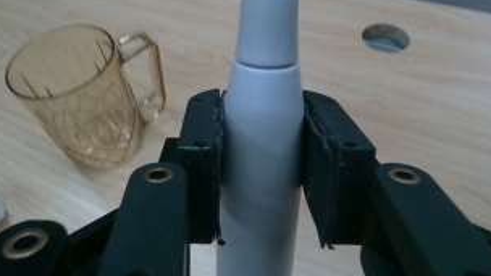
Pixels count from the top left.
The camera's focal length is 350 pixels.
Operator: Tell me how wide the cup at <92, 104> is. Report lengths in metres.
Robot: Somewhere near 0.100 m.
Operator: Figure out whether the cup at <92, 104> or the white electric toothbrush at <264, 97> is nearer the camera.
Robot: That would be the white electric toothbrush.
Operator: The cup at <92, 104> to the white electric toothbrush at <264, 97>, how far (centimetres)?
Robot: 18.6 cm or so.
